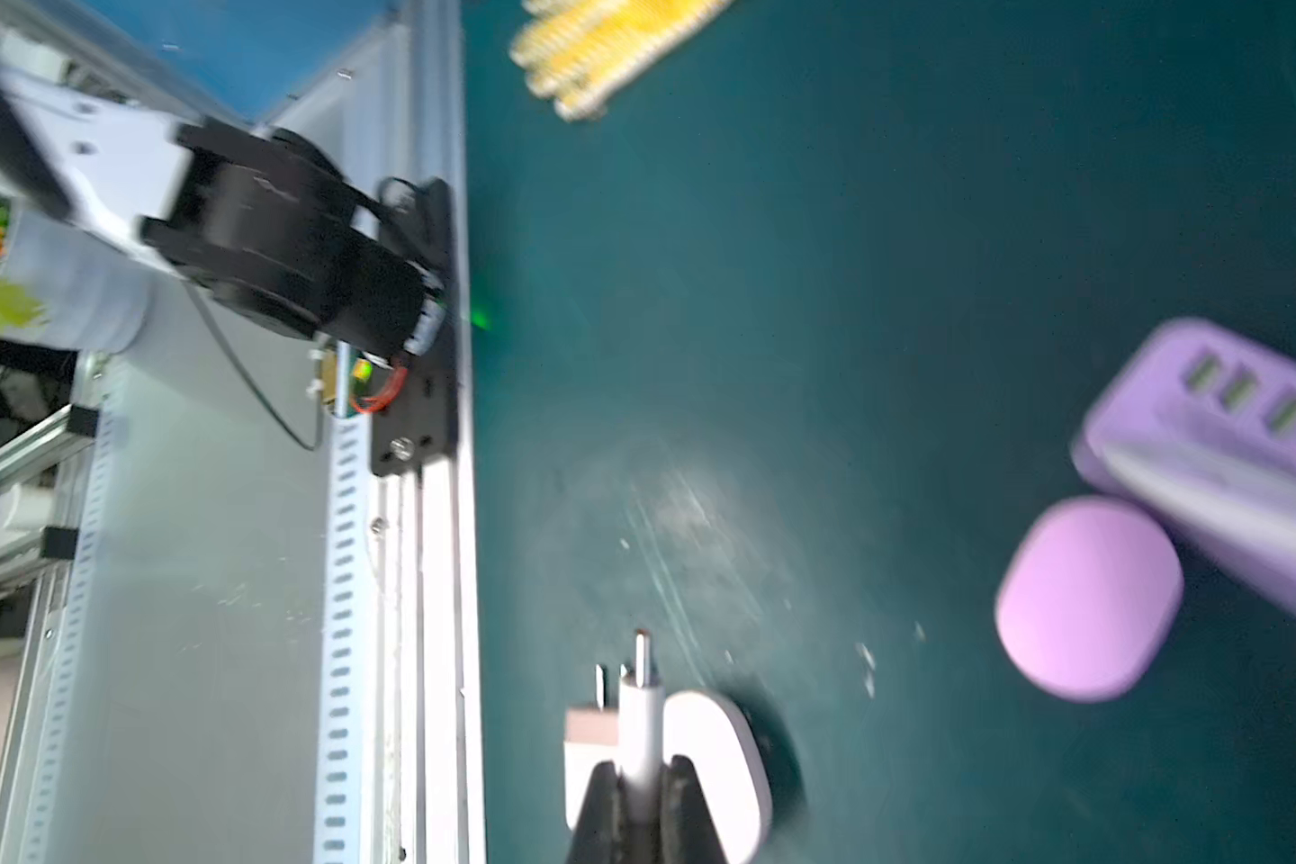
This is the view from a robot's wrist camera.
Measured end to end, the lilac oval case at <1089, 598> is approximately 6.1 centimeters.
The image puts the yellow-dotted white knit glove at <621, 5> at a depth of 39.1 centimeters.
